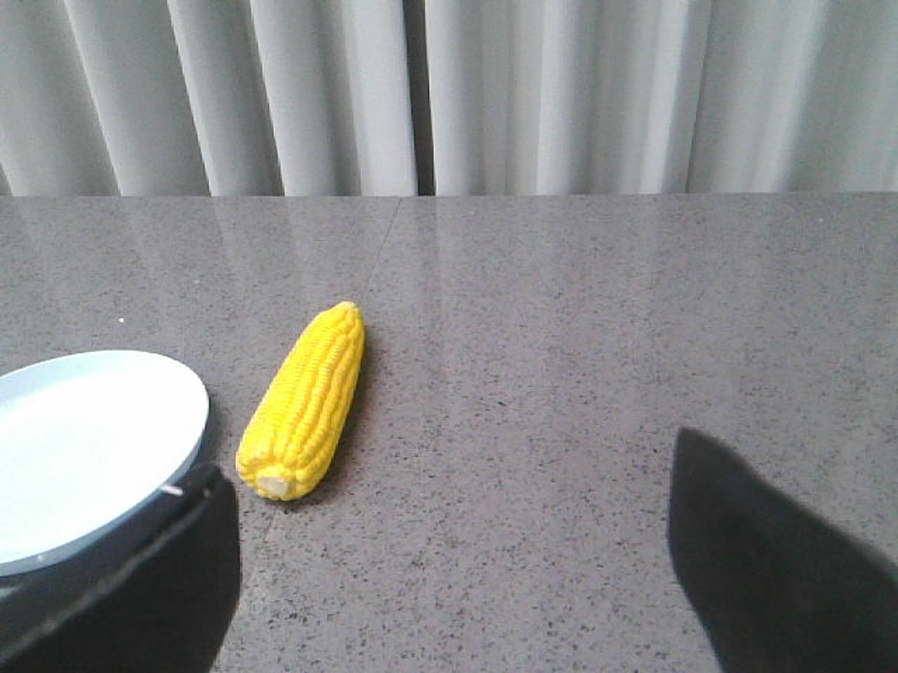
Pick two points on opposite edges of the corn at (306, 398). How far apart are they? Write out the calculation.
True size ≈ 5.1 cm
Opposite edges: (272, 380), (345, 419)
Size in the image = √((345 - 272)² + (419 - 380)²) = 83 px
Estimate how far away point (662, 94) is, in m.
0.691
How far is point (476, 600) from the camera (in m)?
0.334
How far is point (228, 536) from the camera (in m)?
0.109
